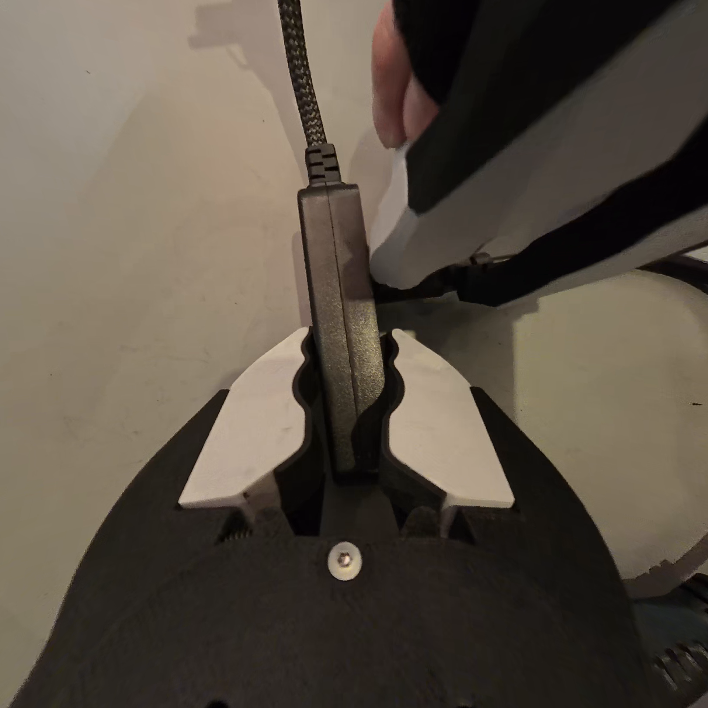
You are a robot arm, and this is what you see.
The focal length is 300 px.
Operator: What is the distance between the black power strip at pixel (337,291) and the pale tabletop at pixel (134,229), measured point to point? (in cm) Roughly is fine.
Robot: 12 centimetres
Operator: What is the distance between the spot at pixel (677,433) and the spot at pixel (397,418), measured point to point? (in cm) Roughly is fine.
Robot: 16 centimetres
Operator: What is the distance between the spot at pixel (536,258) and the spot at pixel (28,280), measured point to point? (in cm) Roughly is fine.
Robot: 22 centimetres
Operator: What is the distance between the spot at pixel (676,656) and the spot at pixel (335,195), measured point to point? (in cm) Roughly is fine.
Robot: 21 centimetres
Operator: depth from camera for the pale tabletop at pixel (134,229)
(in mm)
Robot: 148 millimetres
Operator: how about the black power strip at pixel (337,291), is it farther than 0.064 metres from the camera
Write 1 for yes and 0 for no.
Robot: 1
